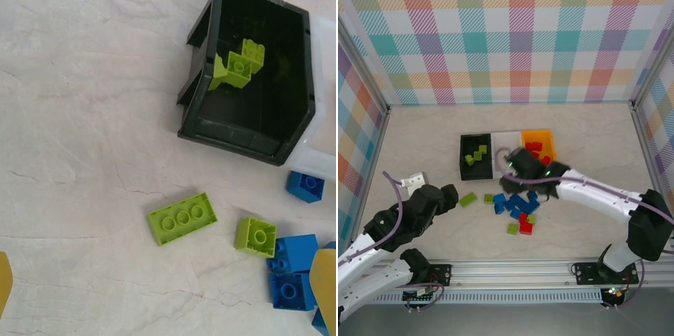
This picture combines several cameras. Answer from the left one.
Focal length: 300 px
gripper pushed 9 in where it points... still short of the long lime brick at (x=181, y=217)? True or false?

false

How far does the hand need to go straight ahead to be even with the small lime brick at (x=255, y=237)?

about 16.5 cm

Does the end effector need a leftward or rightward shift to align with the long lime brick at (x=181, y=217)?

right

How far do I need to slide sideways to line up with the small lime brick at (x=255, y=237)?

right by 9.8 cm

